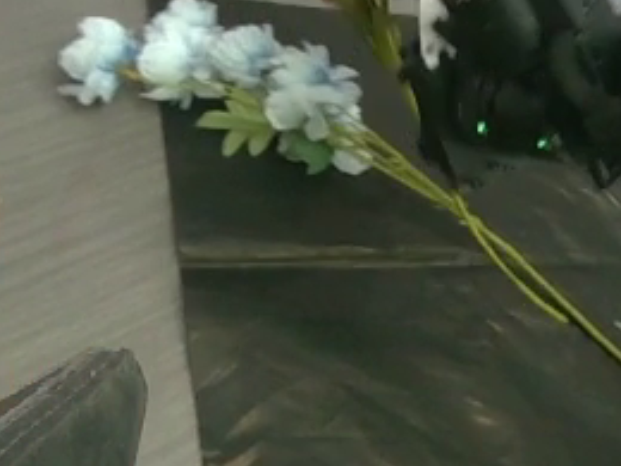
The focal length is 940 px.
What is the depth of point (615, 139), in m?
0.460
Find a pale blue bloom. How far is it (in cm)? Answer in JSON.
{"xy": [103, 53], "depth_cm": 66.6}
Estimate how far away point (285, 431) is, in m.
0.611
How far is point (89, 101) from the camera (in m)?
0.670
